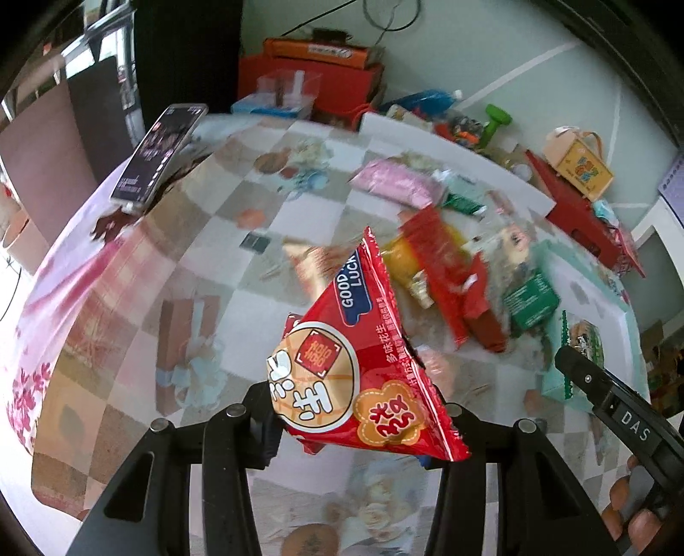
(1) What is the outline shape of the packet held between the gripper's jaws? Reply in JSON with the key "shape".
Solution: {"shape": "triangular"}
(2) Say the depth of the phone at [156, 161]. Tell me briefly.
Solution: Approximately 22.9 centimetres.
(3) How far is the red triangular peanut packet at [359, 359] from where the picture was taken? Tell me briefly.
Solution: Maybe 7.4 centimetres.
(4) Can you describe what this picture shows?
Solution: A gripper holds up a snack packet above a table with a checked cloth, where more colourful packets, a phone and various household items are spread around.
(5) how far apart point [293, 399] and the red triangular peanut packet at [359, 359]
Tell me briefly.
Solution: 2.4 centimetres or so.
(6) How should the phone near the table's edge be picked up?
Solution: Gently by its sides, without pressing the screen.
